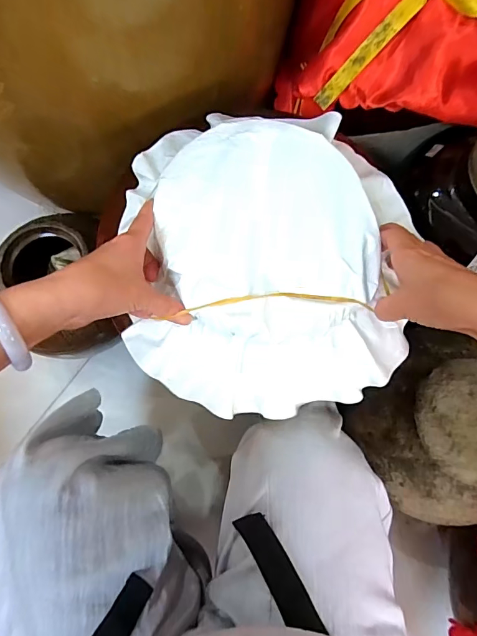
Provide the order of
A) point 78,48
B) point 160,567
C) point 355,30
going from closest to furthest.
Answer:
1. point 78,48
2. point 160,567
3. point 355,30

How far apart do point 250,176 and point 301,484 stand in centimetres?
29.1

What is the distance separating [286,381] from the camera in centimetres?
37.4

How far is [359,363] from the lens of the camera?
0.379m

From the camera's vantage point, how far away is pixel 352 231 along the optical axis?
35.7 centimetres

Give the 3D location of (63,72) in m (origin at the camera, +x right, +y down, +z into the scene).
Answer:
(-0.157, -0.220, 0.359)

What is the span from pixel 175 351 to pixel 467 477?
13.58 inches

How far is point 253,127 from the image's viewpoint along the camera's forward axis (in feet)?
1.241

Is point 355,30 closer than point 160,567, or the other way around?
point 160,567

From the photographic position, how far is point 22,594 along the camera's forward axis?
0.355 metres

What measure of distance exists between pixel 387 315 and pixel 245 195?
0.536 feet

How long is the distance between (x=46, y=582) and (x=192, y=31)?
20.71 inches

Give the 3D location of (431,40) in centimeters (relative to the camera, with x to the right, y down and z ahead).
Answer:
(21.0, -30.2, 43.6)

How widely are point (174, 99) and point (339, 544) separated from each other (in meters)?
0.482

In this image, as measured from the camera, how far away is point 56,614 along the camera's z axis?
0.354m

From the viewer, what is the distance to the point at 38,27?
316 millimetres

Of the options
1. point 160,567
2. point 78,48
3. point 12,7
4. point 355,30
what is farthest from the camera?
point 355,30

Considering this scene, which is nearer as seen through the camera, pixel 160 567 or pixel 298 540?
pixel 298 540

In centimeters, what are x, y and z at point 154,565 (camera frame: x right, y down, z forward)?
(-8.6, 25.3, 40.9)

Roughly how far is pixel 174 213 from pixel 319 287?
14.4 centimetres

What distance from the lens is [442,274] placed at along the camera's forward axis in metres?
0.289

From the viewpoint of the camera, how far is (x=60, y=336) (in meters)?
0.567

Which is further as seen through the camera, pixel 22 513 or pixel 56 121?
pixel 56 121
